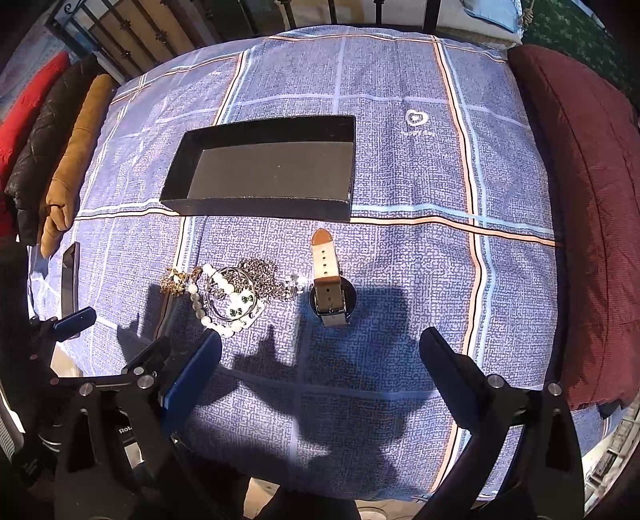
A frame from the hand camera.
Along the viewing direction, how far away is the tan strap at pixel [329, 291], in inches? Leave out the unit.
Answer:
6.4
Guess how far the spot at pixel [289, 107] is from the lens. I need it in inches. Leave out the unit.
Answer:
10.5
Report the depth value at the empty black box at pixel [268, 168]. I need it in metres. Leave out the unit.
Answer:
0.253
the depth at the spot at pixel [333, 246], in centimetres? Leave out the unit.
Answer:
17.6
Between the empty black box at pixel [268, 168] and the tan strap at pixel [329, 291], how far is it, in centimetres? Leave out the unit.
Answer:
16.4
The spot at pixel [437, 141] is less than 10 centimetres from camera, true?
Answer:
Nope.
